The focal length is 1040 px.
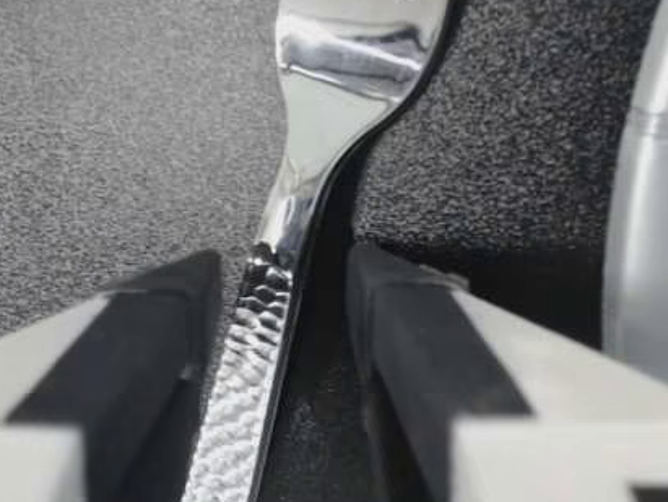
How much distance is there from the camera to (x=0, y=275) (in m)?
0.18

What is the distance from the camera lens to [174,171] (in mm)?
165

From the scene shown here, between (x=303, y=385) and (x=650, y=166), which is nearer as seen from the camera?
(x=650, y=166)

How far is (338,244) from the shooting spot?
16.0cm

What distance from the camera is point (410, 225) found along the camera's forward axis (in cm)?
15.6

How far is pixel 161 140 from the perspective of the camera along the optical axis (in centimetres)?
16.5

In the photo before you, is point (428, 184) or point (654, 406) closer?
point (654, 406)

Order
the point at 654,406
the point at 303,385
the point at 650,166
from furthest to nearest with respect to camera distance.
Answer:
1. the point at 303,385
2. the point at 650,166
3. the point at 654,406

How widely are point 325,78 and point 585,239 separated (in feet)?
0.14

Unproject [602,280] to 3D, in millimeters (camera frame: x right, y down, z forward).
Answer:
(38, 4, 150)

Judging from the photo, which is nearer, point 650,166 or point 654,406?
point 654,406

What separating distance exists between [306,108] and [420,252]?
0.090 ft

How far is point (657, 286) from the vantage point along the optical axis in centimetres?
13.8

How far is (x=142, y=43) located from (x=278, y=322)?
0.05 meters

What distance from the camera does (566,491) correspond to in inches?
2.52

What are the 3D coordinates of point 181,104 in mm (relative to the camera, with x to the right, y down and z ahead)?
(-24, -23, 163)

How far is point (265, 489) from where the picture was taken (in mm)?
164

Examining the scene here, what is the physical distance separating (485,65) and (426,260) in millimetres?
30

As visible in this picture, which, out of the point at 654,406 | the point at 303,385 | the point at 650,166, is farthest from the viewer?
the point at 303,385

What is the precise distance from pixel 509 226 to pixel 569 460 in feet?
0.29

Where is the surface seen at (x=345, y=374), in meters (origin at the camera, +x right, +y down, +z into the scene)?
(0.002, 0.019, 0.161)

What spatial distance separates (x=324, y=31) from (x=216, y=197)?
3.1 cm

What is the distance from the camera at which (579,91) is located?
0.480ft
